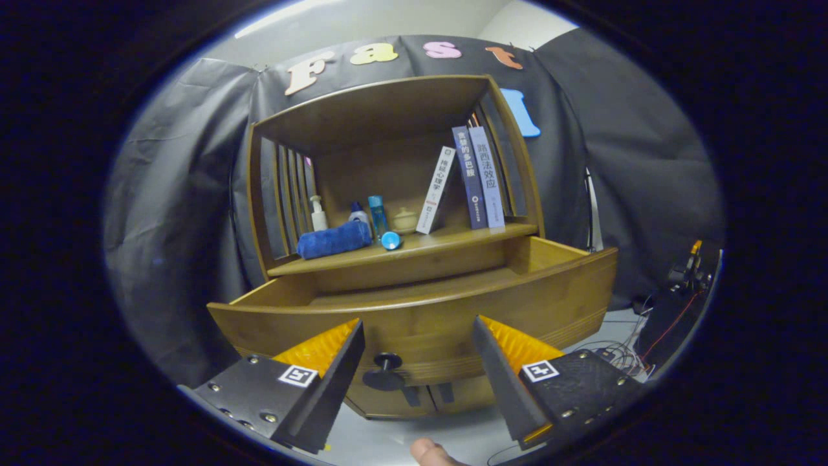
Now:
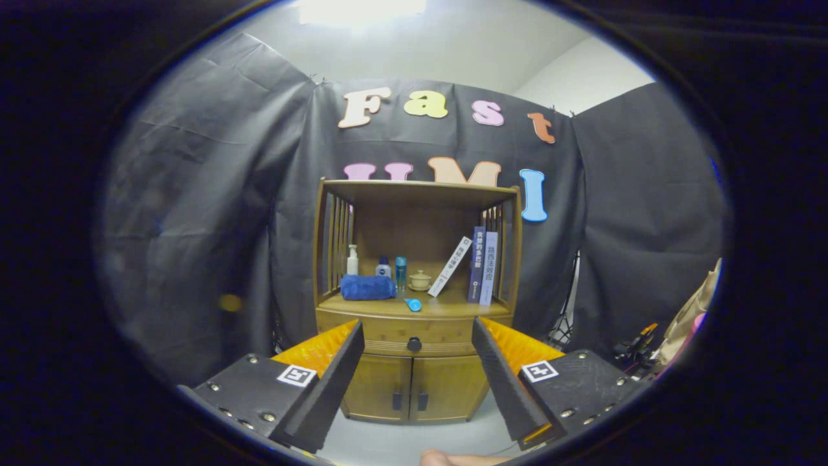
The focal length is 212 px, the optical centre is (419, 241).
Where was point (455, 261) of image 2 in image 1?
[440, 178]
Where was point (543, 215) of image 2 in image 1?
[536, 130]
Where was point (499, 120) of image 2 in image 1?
[456, 54]
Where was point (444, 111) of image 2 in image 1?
[394, 54]
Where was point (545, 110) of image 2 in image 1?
[503, 46]
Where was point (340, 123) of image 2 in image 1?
[286, 91]
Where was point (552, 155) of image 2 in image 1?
[524, 78]
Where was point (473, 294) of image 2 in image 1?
[477, 215]
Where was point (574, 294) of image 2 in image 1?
[596, 220]
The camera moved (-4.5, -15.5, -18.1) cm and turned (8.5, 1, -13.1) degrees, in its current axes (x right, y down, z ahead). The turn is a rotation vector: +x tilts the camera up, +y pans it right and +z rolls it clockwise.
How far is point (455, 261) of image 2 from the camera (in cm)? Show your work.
In image 1: (440, 178)
Lens distortion: too large to triangulate
Depth ≈ 69.1 cm
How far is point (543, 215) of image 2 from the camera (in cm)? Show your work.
In image 1: (536, 130)
Lens distortion: too large to triangulate
Depth ≈ 96.5 cm
